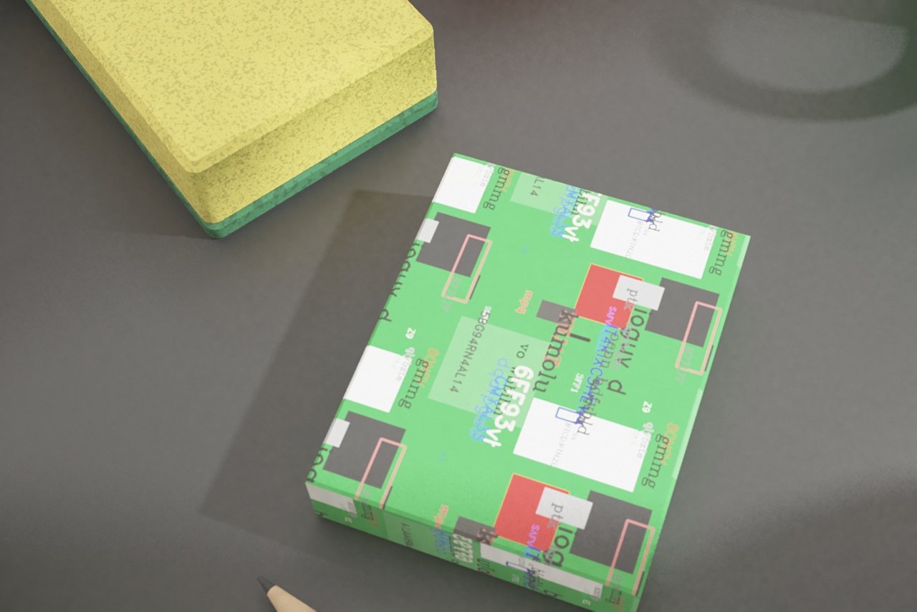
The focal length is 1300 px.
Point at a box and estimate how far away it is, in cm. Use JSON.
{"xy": [532, 384], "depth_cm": 28.8}
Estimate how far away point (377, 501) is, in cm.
27.6
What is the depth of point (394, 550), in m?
0.292
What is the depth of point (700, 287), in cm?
30.0
